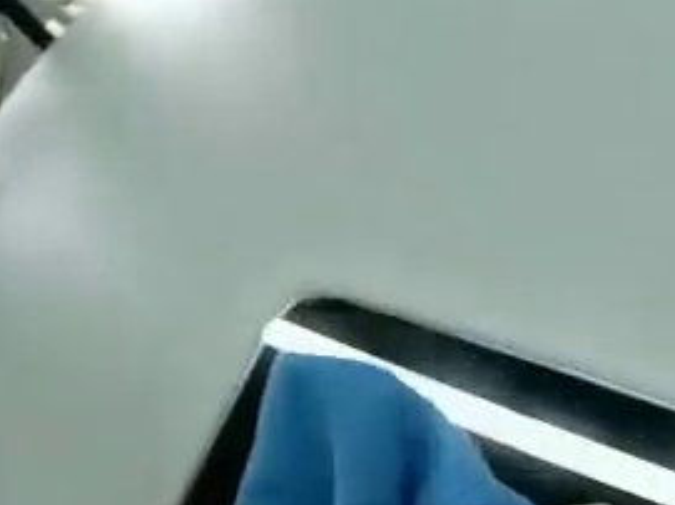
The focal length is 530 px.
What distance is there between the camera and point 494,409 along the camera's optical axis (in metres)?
0.131

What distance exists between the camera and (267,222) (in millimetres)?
206

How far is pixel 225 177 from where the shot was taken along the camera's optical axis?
0.761 ft

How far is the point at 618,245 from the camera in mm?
145

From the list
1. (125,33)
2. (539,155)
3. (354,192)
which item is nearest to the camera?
(539,155)

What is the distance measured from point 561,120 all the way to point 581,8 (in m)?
0.077

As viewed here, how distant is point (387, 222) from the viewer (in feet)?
0.601

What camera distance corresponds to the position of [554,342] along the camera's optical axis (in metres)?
0.139

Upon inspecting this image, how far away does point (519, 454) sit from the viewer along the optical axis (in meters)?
0.123

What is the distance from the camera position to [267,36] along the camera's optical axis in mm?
288

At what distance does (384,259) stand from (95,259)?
0.501 ft

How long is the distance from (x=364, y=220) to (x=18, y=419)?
7.51 inches

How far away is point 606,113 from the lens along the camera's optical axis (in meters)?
0.172

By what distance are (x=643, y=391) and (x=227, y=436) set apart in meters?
0.126

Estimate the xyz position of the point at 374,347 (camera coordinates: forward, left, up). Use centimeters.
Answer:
(15.5, -1.1, -2.8)

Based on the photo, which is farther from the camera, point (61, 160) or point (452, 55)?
point (61, 160)

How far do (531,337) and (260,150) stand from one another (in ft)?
0.475

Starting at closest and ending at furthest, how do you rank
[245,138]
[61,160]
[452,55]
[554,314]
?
[554,314] → [452,55] → [245,138] → [61,160]

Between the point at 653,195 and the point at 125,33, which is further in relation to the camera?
the point at 125,33

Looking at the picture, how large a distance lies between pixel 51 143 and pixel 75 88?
0.065 meters

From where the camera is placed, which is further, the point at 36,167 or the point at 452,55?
the point at 36,167

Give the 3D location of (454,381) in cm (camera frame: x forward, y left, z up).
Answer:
(14.0, -3.2, -3.5)

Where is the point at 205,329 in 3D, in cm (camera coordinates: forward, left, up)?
(19.1, 4.9, -2.8)
